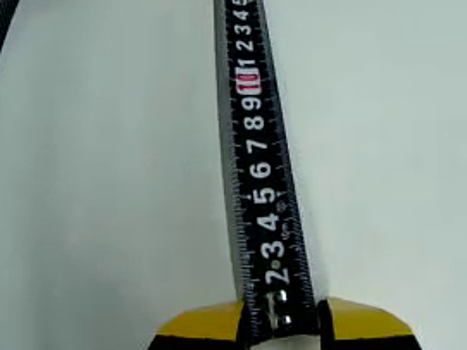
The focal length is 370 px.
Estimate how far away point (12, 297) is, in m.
0.125
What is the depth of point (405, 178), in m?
0.145
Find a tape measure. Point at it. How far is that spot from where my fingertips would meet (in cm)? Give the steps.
Where the fingertips would meet: at (285, 297), depth ≈ 12.5 cm
Tape measure: at (266, 240), depth ≈ 12.6 cm
Ahead = object depth − fingertip depth = 12.6 − 12.5 = 0.1 cm
Right of the fingertips ≈ -0.7 cm
Down from the fingertips ≈ -2.3 cm
Total distance = √(ahead² + right² + down²) = √(0.1² + (-0.7)² + (-2.3)²) = 2.4 cm
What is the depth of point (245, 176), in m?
0.135
